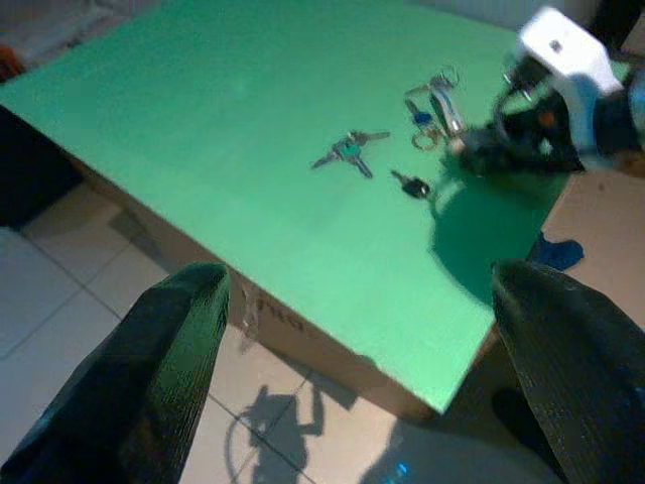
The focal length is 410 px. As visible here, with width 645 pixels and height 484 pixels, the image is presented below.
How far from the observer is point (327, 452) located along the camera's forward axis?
2.351 feet

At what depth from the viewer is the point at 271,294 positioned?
0.320 metres

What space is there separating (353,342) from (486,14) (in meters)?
0.466

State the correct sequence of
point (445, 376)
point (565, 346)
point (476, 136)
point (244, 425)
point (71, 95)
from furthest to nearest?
point (244, 425) → point (71, 95) → point (476, 136) → point (445, 376) → point (565, 346)

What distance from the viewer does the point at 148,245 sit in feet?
3.033

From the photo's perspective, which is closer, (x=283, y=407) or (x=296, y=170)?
(x=296, y=170)

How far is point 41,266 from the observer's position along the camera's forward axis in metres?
0.900

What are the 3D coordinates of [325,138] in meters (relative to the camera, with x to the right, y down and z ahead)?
(-0.003, -0.106, 0.412)

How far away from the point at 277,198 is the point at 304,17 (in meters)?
0.311

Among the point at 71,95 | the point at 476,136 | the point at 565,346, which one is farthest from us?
the point at 71,95

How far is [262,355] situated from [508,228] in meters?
0.584

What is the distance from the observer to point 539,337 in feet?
0.262

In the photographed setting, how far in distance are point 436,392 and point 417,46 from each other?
0.410 metres

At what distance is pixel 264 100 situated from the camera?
1.465ft

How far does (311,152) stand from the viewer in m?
0.402

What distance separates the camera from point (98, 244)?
0.927 metres

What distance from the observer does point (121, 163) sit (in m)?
0.397

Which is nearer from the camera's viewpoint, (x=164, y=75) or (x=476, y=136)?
(x=476, y=136)

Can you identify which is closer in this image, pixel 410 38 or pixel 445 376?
pixel 445 376

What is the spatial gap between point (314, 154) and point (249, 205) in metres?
0.084

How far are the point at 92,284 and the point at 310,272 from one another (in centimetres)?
74.2

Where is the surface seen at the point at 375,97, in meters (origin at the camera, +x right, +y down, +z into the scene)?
(0.051, -0.160, 0.446)

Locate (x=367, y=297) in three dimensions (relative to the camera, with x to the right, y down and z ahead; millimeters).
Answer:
(30, 42, 316)
